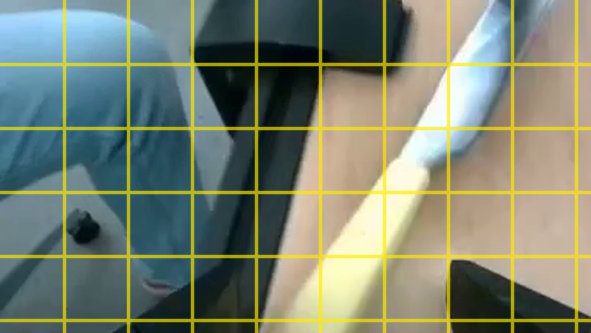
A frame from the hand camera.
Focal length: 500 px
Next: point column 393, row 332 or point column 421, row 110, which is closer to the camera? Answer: point column 393, row 332
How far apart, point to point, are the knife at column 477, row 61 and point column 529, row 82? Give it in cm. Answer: 1.9 cm
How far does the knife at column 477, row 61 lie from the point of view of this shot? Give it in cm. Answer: 12.0 cm
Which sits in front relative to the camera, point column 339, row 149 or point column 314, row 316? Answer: point column 314, row 316
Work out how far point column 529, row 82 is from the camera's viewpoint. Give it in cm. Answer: 12.8 cm
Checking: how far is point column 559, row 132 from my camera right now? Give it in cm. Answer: 12.1 cm
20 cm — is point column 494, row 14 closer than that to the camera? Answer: yes
